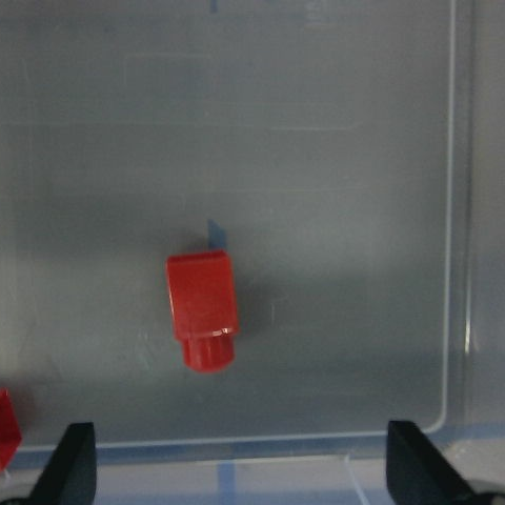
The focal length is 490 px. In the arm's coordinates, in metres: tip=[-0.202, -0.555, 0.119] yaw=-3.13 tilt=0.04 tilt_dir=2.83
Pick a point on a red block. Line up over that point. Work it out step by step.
Red block: at (204, 309)
Where the gripper would land: (225, 351)
Gap right in the picture ≈ -0.011 m
Gap up in the picture ≈ 0.022 m
Picture right, in the arm's axes = (cos(yaw), sin(yaw)) = (cos(-3.13), sin(-3.13)) = (-1.000, -0.012)
Picture up, in the arm's axes = (-sin(yaw), cos(yaw)) = (0.012, -1.000)
Move = gap right * picture right + gap up * picture up = -0.011 * (-1.000, -0.012) + 0.022 * (0.012, -1.000) = (0.011, -0.022) m
New position = tip + move = (-0.202, -0.555) + (0.011, -0.022) = (-0.191, -0.577) m
Length of the move = sqrt(0.011^2 + (-0.022)^2) = 0.025 m
Lined up before moving (within 0.02 m)? 0.025 >= 0.02, so no
